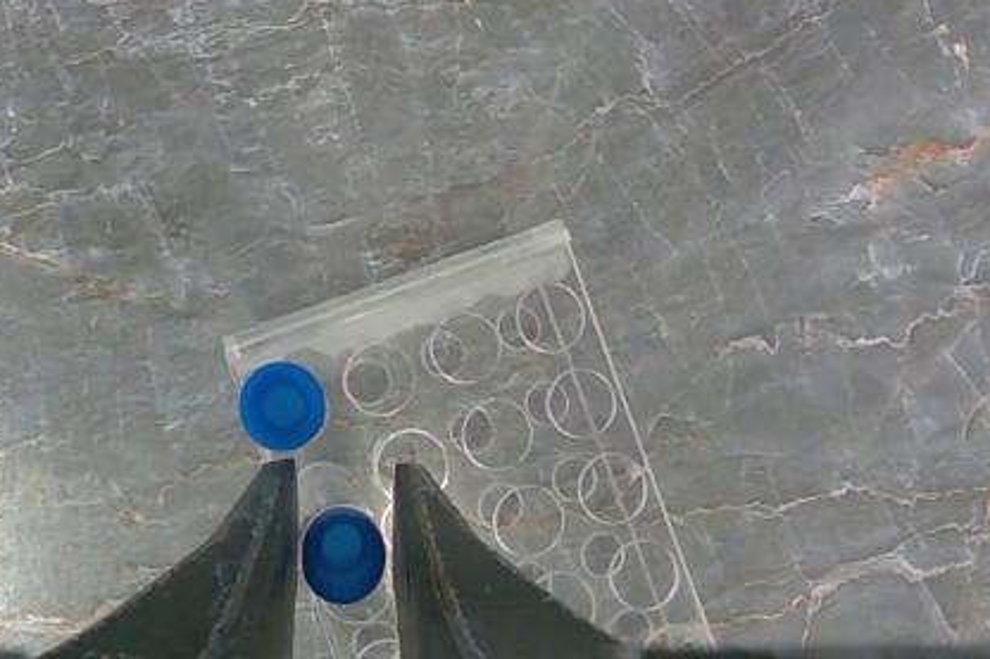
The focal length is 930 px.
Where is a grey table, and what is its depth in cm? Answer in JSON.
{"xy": [674, 22], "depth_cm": 23.4}
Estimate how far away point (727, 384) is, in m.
0.229
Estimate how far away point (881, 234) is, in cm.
23.5
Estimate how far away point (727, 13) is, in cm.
23.6
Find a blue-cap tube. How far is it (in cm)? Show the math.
Position in the image: (343, 550)
Edge pixels: (345, 505), (345, 605)
Size in the image = 605 - 505 = 100 px
Real size ≈ 1.4 cm
Distance = focal length · real size / size in the image = 930 · 1.4 / 100 = 13.0 cm
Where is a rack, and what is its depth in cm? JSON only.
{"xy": [555, 429], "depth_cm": 22.5}
